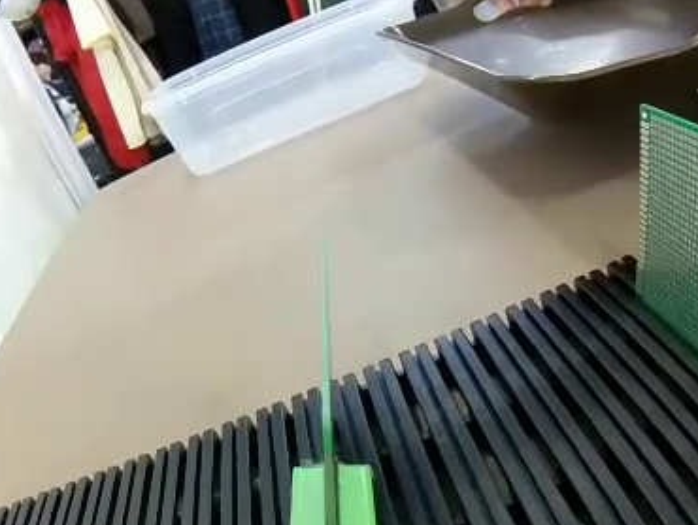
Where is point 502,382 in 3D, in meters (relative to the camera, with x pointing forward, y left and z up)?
(0.238, -0.056, -0.042)

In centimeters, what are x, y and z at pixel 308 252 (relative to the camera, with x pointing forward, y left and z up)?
(43.6, 2.6, 0.7)

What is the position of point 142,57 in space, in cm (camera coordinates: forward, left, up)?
(186.0, 59.3, 60.3)

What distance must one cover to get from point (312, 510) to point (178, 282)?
14.22 inches

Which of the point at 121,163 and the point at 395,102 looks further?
the point at 121,163

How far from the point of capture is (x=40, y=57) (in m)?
2.14

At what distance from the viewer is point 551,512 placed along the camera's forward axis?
0.588 feet

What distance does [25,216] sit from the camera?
1838 millimetres

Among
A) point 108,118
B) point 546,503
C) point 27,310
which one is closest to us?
point 546,503

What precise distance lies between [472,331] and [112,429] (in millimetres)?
187

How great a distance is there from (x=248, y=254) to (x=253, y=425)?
22.1 cm

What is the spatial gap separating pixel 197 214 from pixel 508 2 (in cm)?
36.4

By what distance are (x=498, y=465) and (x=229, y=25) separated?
1.77 m

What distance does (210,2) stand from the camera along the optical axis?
1749 millimetres

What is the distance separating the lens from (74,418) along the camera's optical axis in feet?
1.16

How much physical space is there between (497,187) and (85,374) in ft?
0.93

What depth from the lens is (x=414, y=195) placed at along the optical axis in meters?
0.46

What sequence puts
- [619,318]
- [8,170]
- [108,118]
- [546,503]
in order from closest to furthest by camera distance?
[546,503] < [619,318] < [8,170] < [108,118]

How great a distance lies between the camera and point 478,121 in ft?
1.82

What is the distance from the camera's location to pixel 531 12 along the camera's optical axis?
622 millimetres

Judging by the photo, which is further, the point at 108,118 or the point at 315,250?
the point at 108,118

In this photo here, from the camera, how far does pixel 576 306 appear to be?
25.5 cm

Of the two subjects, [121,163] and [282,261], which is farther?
[121,163]
